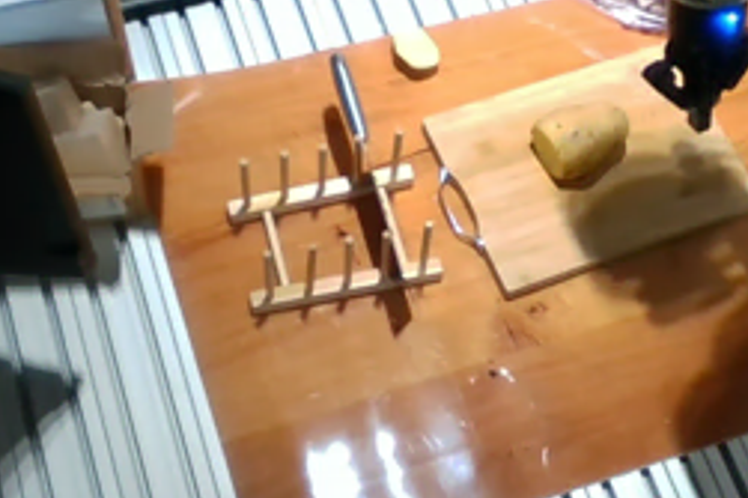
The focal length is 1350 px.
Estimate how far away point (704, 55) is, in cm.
125.9
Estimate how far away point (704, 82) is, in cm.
128.3
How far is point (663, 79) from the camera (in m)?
1.26
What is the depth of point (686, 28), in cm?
123.0
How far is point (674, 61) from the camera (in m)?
1.26
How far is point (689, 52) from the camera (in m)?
1.26
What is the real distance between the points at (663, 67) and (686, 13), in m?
0.06
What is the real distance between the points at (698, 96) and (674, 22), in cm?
9.0
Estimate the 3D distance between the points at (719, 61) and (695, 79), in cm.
2.8
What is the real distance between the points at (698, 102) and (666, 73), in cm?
5.7
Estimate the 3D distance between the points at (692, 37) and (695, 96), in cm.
8.2
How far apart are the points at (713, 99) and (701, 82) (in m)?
0.05
